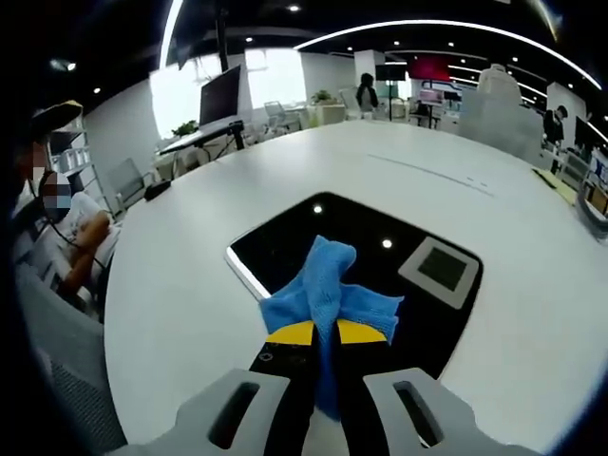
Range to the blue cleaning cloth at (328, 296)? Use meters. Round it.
~0.11 m
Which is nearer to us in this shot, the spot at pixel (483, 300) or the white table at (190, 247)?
the spot at pixel (483, 300)
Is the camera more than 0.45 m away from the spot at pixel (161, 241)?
no
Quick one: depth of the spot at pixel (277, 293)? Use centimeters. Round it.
~15 cm
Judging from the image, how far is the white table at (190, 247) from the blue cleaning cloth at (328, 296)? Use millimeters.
~207 mm
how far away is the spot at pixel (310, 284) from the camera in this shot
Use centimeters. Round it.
~13 cm
